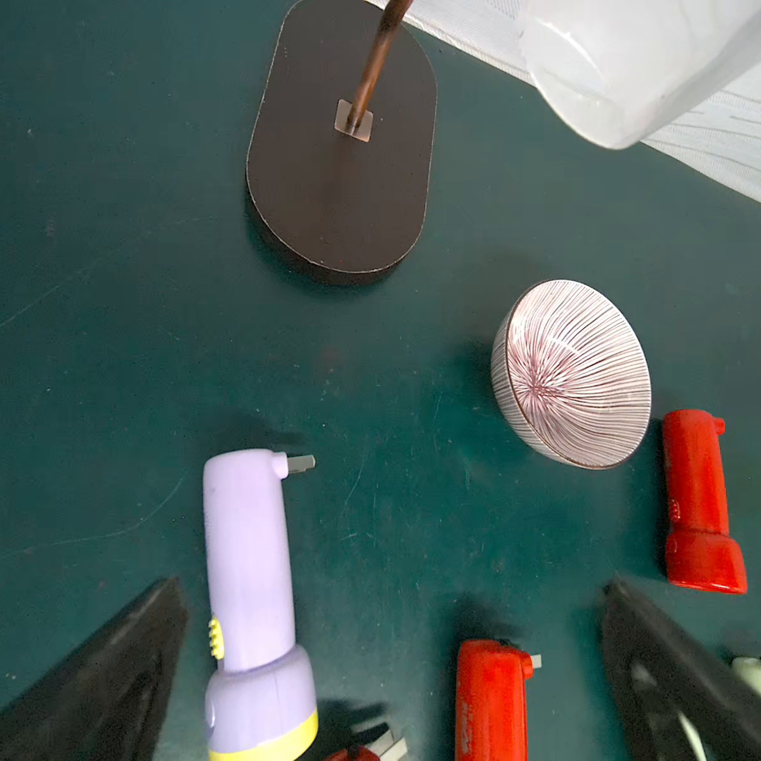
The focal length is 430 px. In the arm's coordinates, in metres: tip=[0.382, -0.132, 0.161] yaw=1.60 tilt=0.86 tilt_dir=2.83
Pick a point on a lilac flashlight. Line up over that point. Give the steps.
Lilac flashlight: at (247, 560)
Going straight down, the gripper lands at: (293, 558)
Offset right in the picture ~ -0.026 m
Offset up in the picture ~ 0.002 m
Picture right, in the arm's axes = (cos(yaw), sin(yaw)) = (cos(1.60), sin(1.60)) = (-0.029, 1.000)
Picture up, in the arm's axes = (-sin(yaw), cos(yaw)) = (-1.000, -0.029)
Move = offset right * picture right + offset up * picture up = -0.026 * (-0.029, 1.000) + 0.002 * (-1.000, -0.029) = (-0.001, -0.026) m
Target = tip + move = (0.382, -0.132) + (-0.001, -0.026) = (0.381, -0.158) m
Distance to move = sqrt((-0.001)**2 + (-0.026)**2) = 0.026 m
Lined up to begin with (within 0.02 m)? 0.026 >= 0.02, so no
